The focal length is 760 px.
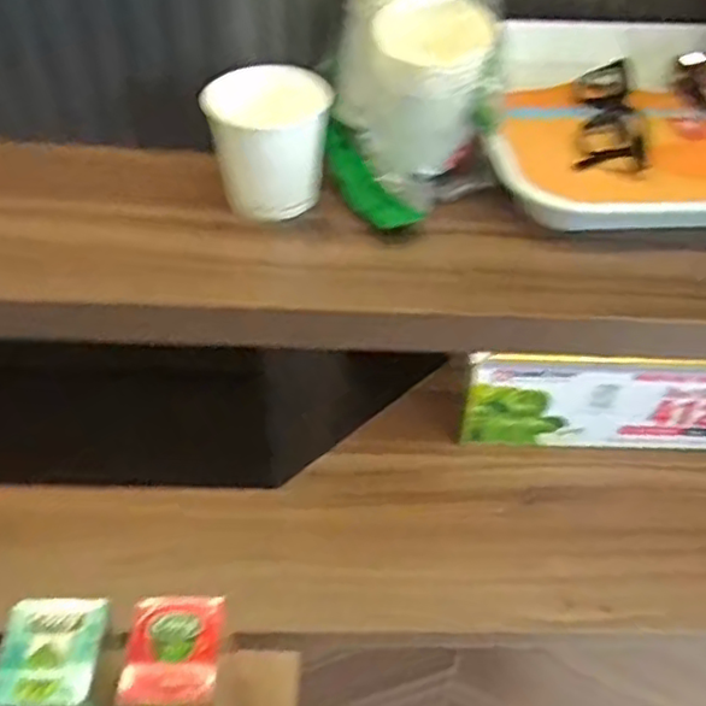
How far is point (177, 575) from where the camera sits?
2.562 ft

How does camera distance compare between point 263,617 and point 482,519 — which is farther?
point 482,519

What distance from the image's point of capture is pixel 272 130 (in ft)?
1.487

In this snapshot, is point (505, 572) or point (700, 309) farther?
point (505, 572)

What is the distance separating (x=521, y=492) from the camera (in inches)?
34.64

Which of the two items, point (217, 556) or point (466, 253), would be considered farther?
point (217, 556)

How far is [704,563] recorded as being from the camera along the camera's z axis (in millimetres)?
876

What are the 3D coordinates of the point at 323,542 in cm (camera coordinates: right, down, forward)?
(-3.0, 20.0, 80.1)

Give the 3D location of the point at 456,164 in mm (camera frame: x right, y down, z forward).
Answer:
(71, -129, 517)

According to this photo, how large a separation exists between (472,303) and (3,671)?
0.431m

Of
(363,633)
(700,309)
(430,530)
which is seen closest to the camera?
(700,309)

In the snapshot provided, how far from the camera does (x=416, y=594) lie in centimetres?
78.9

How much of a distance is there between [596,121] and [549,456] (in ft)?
1.458

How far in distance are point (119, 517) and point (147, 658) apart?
0.877 feet

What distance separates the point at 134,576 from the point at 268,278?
444mm

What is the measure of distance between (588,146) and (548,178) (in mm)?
43

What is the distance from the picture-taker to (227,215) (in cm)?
50.8

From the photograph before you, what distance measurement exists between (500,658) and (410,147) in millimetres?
583

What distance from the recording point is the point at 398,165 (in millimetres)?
531

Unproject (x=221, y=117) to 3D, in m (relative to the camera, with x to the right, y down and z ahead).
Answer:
(-0.076, -0.136, 0.448)

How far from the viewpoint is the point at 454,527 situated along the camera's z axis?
0.836 m

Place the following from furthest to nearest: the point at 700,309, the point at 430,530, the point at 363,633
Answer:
the point at 430,530 > the point at 363,633 > the point at 700,309

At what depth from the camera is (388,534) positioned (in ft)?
2.689
